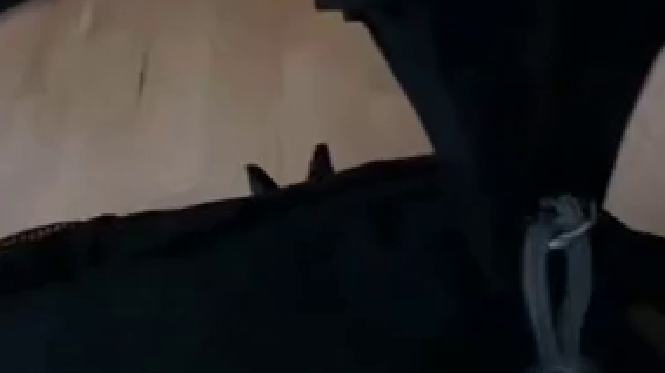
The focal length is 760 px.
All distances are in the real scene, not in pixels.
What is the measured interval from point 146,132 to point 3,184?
0.303 ft

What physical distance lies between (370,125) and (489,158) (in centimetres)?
19.5

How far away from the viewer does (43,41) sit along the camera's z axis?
0.499 metres

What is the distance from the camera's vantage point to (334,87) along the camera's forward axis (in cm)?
35.8

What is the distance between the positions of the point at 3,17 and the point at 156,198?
235 mm

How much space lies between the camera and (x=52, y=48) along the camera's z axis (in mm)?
490

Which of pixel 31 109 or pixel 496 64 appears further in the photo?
pixel 31 109

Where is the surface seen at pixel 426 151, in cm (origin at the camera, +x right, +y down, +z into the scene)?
(4.0, -1.5, 31.4)

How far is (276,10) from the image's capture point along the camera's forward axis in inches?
16.09

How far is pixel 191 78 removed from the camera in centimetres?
41.2

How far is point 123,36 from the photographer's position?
462mm

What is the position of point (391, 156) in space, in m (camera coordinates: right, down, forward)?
(0.026, -0.013, 0.321)

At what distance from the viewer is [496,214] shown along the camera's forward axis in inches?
5.27

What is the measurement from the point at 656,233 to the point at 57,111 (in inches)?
13.31

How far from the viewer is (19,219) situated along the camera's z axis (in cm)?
42.0

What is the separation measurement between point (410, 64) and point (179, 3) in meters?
0.331

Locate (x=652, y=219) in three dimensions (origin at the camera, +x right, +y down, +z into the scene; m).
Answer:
(0.110, 0.011, 0.249)

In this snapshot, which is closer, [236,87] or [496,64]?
[496,64]

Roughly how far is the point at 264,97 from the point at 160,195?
67 millimetres

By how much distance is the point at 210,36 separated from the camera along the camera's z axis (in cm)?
42.4
